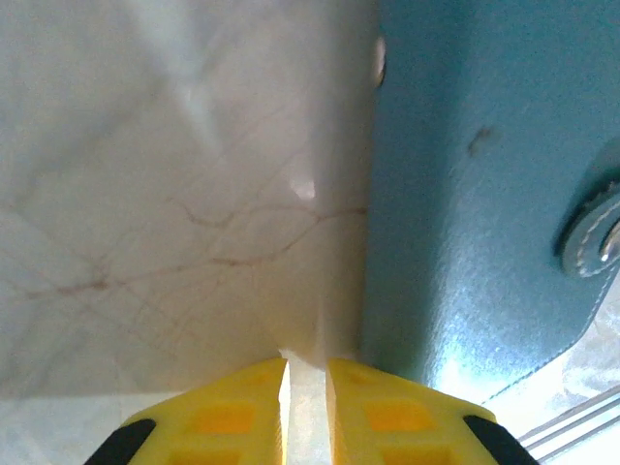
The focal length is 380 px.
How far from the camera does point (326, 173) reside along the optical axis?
0.069 meters

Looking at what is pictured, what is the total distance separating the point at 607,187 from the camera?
0.228 feet

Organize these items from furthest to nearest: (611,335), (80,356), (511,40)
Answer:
1. (611,335)
2. (80,356)
3. (511,40)

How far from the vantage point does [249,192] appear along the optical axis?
65 mm

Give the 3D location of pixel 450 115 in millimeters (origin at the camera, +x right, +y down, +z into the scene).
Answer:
(20, -16, 53)

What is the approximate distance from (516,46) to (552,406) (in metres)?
0.204

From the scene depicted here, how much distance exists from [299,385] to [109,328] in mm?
51

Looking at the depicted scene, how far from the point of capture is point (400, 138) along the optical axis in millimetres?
59

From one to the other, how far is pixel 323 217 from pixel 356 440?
3.8cm

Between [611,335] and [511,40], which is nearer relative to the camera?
[511,40]

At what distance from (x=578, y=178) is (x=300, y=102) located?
0.164 feet

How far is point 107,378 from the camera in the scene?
2.88 inches

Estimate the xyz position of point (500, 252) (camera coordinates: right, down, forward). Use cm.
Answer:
(3.5, 0.3, 6.8)

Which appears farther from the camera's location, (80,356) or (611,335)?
(611,335)

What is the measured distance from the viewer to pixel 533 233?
0.225 ft

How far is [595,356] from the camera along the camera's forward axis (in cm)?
17.6

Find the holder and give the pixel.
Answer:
(484, 194)

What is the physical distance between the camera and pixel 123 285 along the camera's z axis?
6.5cm
